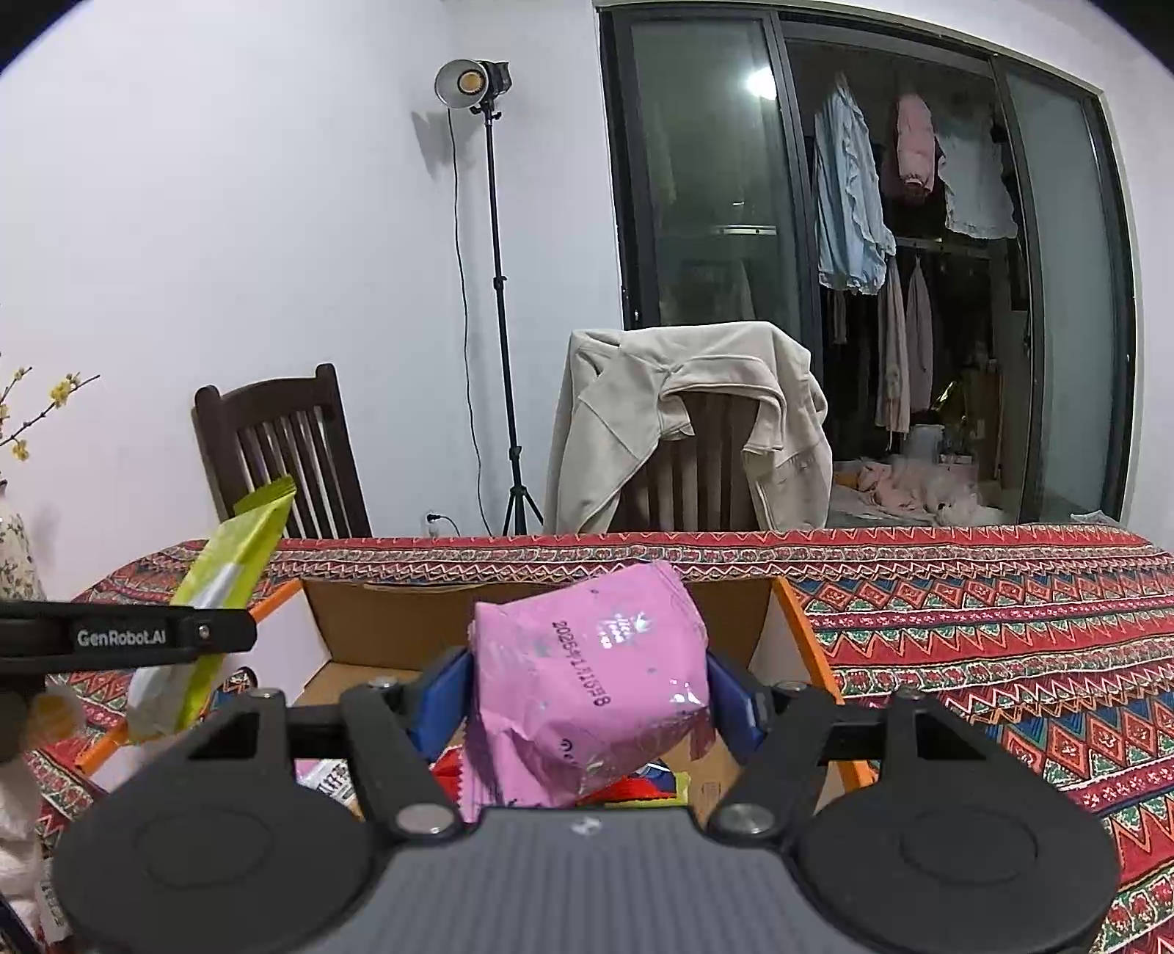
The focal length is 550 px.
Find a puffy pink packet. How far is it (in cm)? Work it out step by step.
Position in the image: (591, 676)
Opposite edges: (470, 718), (706, 659)
Span in pixels = sqrt((706 - 470)^2 + (718 - 659)^2) = 243 px
True span: about 5.7 cm
Distance = focal length * true span / span in pixels = 550 * 5.7 / 243 = 12.9 cm
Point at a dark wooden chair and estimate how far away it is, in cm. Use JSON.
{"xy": [283, 459], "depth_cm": 92.1}
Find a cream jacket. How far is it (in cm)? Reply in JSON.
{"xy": [624, 410], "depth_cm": 105.0}
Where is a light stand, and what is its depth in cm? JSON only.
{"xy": [500, 294], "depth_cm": 159.2}
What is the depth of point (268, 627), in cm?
30.9
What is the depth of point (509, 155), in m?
1.48
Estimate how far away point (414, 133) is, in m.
1.32
